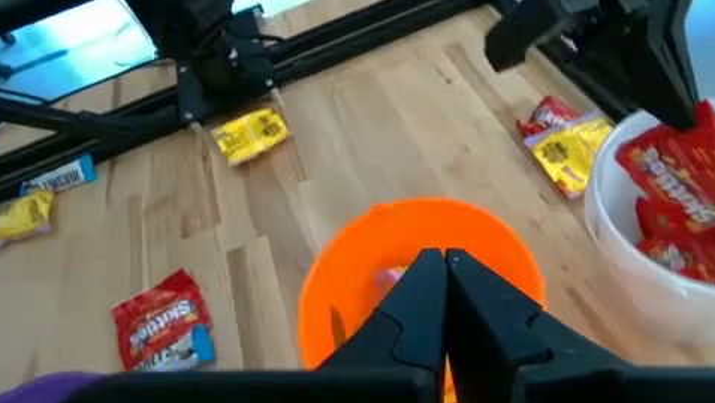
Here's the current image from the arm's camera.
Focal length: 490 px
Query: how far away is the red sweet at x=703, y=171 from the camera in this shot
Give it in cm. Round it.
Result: 26
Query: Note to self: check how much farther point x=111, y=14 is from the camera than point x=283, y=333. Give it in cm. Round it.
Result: 247
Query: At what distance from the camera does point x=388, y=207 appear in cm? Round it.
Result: 33
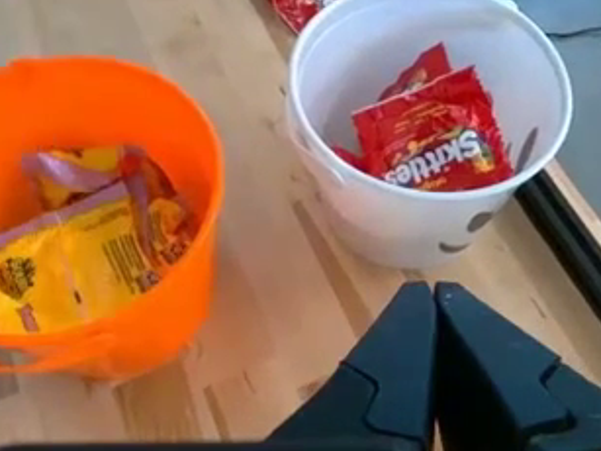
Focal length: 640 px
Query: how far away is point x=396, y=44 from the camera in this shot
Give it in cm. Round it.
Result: 38
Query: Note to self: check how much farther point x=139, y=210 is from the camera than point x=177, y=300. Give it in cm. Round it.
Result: 5
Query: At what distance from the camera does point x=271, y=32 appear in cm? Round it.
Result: 49
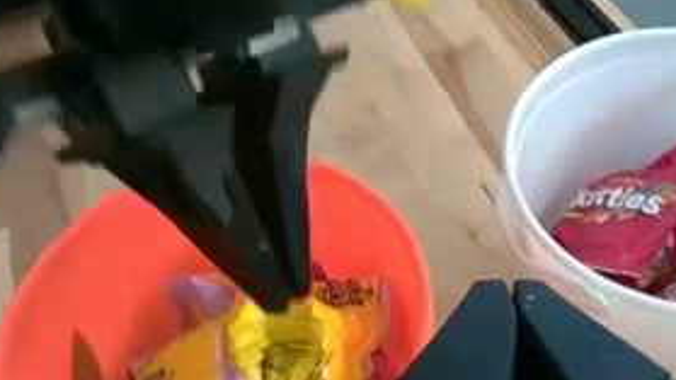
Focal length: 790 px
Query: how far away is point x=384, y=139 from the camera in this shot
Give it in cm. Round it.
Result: 47
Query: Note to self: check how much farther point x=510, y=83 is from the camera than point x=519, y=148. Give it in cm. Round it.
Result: 18
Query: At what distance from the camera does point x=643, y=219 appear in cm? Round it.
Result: 31
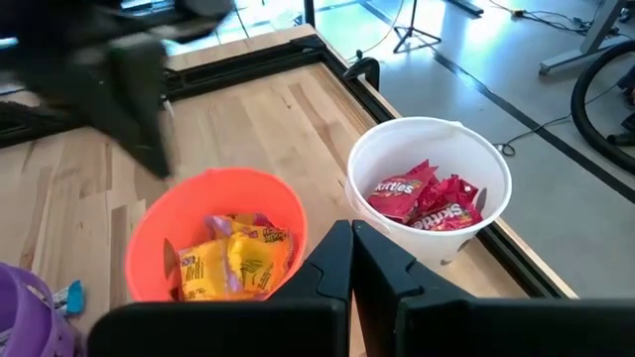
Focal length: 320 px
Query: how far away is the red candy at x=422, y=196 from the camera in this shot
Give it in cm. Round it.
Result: 32
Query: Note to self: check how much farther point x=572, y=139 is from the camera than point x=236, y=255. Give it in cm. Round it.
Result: 140
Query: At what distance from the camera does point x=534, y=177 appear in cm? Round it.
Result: 153
